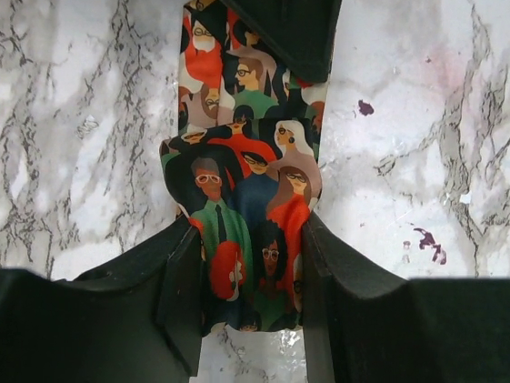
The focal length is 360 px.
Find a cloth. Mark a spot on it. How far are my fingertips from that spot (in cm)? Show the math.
Where the fingertips would meet: pixel (255, 214), depth ≈ 14.9 cm
Cloth: pixel (241, 169), depth ≈ 12.1 cm
Forward = object depth − fingertip depth = 12.1 − 14.9 = -2.8 cm
Right of the fingertips ≈ -0.4 cm
Down from the fingertips ≈ -1.9 cm
Straight-line distance = √(forward² + right² + down²) = √((-2.8)² + (-0.4)² + (-1.9)²) = 3.4 cm
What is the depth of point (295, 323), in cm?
11.9
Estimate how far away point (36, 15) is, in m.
0.17
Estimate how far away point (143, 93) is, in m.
0.17
